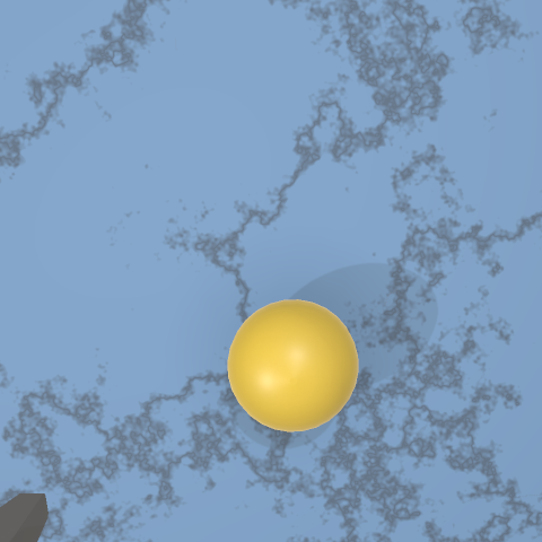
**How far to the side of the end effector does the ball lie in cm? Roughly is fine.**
left: 1 cm

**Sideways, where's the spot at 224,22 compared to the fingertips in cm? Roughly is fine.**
left: 4 cm

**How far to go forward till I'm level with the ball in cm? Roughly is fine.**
about 13 cm

